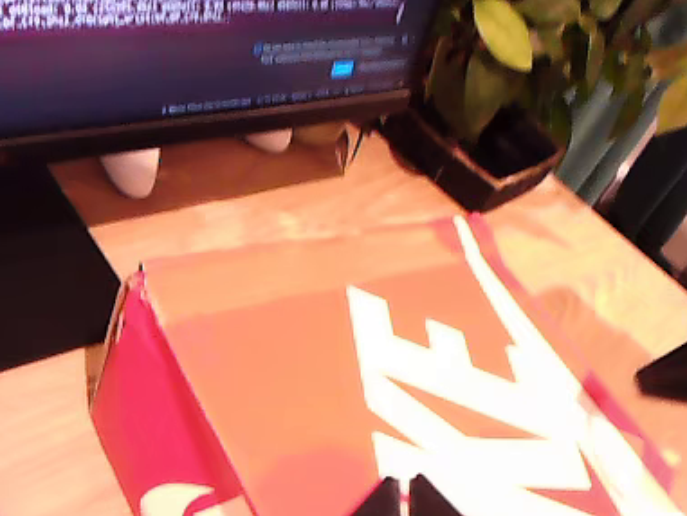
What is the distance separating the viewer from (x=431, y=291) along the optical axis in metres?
0.43

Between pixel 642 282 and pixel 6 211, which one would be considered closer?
pixel 6 211

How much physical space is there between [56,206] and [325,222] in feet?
0.63

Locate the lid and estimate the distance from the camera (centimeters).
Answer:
(291,365), 36.2 centimeters

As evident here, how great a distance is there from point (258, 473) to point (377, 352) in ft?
0.31

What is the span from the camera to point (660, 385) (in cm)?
36.7

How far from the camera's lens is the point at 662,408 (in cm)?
60.1

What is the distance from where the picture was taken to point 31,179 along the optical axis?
0.53m

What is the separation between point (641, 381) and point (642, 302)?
0.34 m

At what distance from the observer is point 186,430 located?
34.5cm

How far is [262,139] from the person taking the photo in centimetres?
64.7

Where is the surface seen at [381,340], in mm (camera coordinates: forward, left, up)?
(394, -18, -40)

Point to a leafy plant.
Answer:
[597, 40]

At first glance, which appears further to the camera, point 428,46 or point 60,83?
point 428,46

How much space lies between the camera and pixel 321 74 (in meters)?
0.48

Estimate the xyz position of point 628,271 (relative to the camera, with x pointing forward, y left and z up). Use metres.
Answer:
(0.721, -0.255, -0.012)

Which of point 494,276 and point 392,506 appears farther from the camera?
point 494,276

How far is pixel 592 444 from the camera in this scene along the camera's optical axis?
0.39 m

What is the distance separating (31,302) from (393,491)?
391mm
